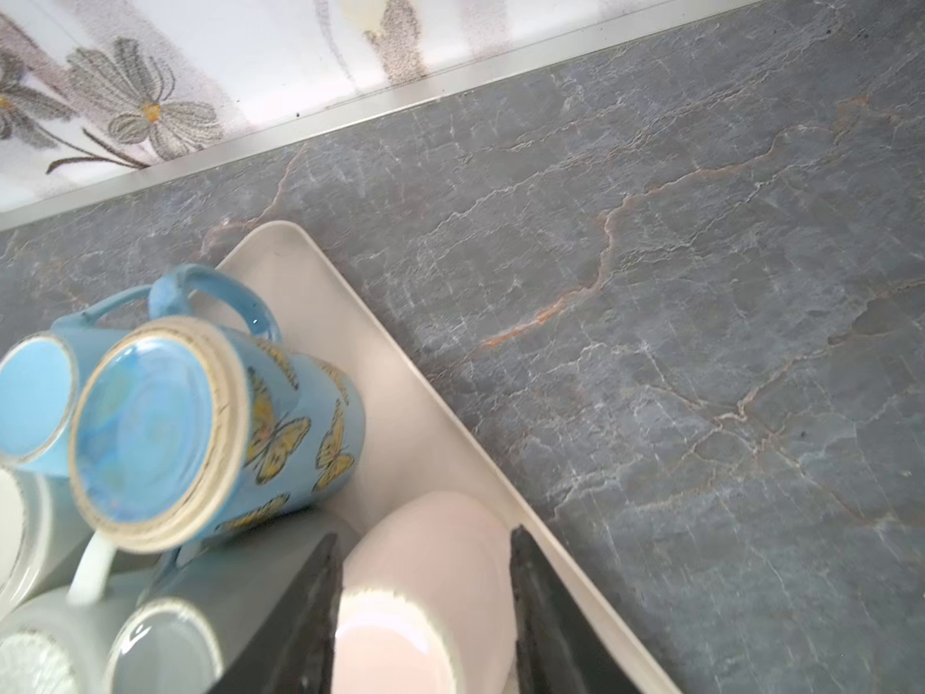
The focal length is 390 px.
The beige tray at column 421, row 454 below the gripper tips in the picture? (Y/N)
N.
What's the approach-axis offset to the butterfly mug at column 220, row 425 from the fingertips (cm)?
4.9 centimeters forward.
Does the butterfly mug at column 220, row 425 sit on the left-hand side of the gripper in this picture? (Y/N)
Y.
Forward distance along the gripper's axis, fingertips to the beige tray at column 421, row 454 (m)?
Around 0.117 meters forward.
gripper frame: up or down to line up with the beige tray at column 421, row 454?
It's down in the gripper's frame.
